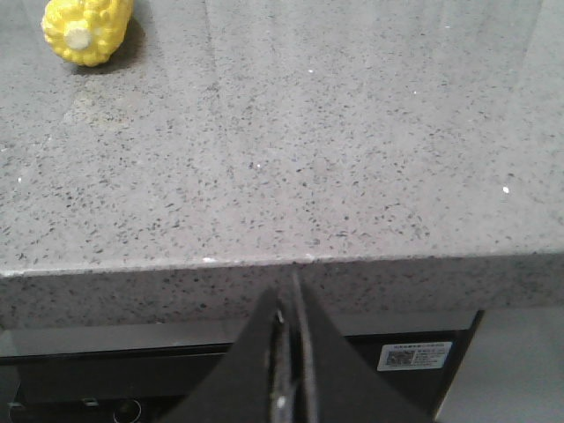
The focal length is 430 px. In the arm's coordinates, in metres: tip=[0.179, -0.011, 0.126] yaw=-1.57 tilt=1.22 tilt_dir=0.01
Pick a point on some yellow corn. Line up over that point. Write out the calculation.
Yellow corn: at (83, 30)
Spot straight below the gripper: (295, 369)
Gap right in the image ~ -0.124 m
Gap up in the image ~ 0.211 m
Image right, in the arm's axes = (cos(yaw), sin(yaw)) = (cos(-1.57), sin(-1.57)) = (0.001, -1.000)
Image up, in the arm's axes = (-sin(yaw), cos(yaw)) = (1.000, 0.001)
Move = gap right * image right + gap up * image up = -0.124 * (0.001, -1.000) + 0.211 * (1.000, 0.001) = (0.211, 0.124) m
Goal = tip + move = (0.179, -0.011) + (0.211, 0.124) = (0.390, 0.113) m
Length of the move = sqrt(0.211**2 + 0.124**2) = 0.245 m
Lined up to begin with (within 0.02 m)? 0.245 >= 0.02, so no
